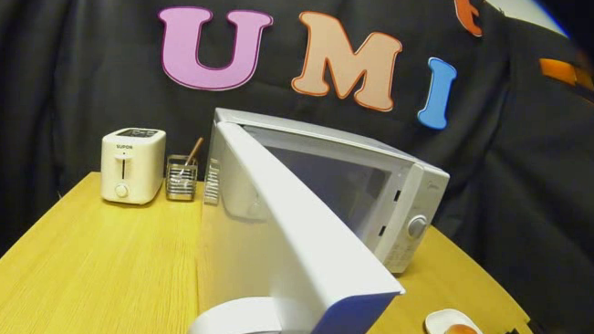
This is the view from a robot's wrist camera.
Prompt: Say which is more distant from the camera: pixel [384, 172] or the table at [87, 288].
A: the table at [87, 288]
B: pixel [384, 172]
Response: B: pixel [384, 172]

Prompt: i need the depth for the toaster at [132, 164]
A: 32.1 cm
B: 52.1 cm
Response: B: 52.1 cm

Prompt: Which is closest to the camera between pixel [52, 311] and pixel [361, 162]?
A: pixel [361, 162]
B: pixel [52, 311]
Response: B: pixel [52, 311]

Prompt: Find the depth of pixel [131, 297].
A: 13.9 cm
B: 28.8 cm
Response: B: 28.8 cm

